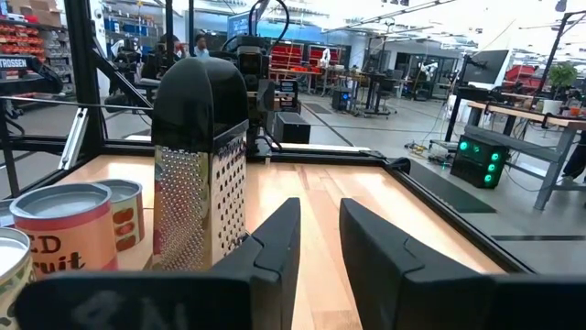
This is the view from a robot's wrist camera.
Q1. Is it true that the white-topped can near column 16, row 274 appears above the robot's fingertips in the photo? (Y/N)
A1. N

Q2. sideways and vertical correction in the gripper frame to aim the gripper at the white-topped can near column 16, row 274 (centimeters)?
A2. 14.8 cm left, then 4.7 cm down

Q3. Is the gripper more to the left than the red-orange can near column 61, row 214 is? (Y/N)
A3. N

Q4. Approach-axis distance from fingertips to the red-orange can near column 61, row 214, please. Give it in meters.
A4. 0.099 m

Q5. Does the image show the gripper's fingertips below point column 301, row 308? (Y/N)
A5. N

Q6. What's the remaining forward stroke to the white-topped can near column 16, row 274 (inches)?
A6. 0.8 in

